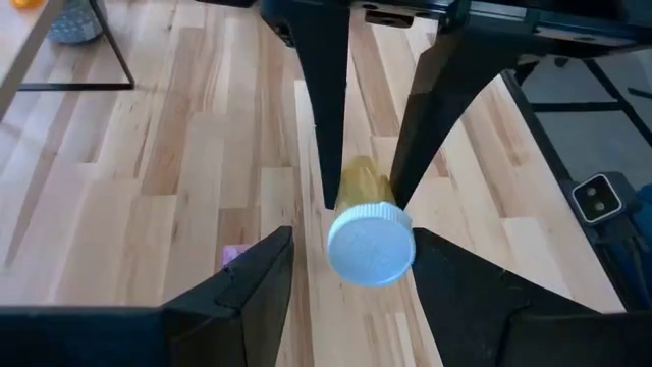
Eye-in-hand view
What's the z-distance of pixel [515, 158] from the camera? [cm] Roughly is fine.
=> 42
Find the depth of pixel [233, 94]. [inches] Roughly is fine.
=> 17
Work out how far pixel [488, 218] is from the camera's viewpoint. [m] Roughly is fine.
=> 0.37
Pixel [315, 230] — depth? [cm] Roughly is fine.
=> 34
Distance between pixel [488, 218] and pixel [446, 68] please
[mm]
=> 294
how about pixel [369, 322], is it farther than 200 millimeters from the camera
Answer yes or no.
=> yes
